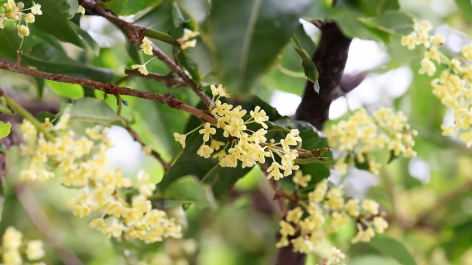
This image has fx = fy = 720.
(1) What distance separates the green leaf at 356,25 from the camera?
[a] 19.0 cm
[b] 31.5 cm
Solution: b
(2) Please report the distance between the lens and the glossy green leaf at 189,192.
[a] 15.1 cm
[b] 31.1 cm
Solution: b
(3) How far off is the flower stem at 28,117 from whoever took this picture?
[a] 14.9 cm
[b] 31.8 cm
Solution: b
